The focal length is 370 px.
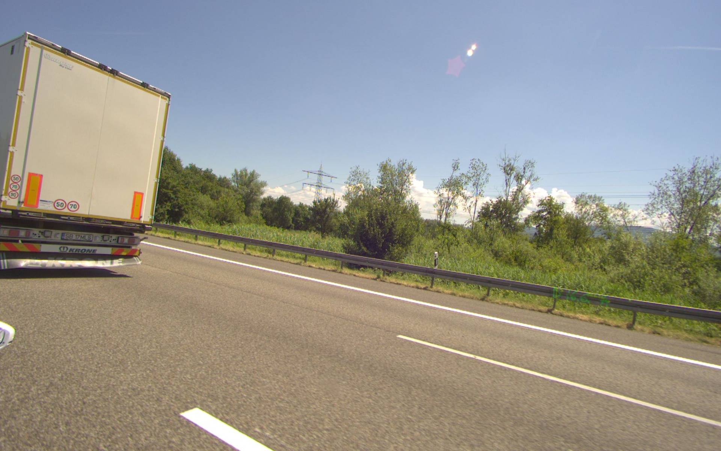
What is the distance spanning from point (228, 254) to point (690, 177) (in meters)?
33.2

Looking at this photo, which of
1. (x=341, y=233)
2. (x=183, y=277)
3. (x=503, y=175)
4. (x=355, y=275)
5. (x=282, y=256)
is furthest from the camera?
(x=341, y=233)

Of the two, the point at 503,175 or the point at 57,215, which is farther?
the point at 503,175

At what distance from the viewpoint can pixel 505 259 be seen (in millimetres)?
26361

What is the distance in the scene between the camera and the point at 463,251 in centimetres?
2661

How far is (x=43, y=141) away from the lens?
5647mm

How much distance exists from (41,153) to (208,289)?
3684 millimetres

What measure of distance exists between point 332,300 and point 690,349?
8.21 m

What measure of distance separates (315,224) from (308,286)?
45051 mm

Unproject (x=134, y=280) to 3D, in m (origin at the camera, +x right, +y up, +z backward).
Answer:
(-4.78, -0.91, -7.78)

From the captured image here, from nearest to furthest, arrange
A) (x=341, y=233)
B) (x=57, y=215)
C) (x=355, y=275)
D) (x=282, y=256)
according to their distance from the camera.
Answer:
(x=57, y=215) < (x=355, y=275) < (x=282, y=256) < (x=341, y=233)

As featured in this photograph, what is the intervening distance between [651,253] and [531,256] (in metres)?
7.30

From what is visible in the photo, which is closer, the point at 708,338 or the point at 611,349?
the point at 611,349

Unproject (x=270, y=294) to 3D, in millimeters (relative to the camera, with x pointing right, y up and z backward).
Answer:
(-2060, -1255, -8297)

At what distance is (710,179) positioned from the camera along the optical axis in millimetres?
26778

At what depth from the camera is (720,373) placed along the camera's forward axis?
646cm

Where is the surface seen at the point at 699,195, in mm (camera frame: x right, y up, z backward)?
(27490, 3146, -30207)

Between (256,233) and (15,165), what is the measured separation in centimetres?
2508

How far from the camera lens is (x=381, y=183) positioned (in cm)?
4596

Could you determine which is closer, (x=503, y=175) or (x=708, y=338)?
(x=708, y=338)

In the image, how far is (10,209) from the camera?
5817 millimetres

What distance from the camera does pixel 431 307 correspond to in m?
9.55

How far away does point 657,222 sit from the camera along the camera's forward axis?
95.4ft
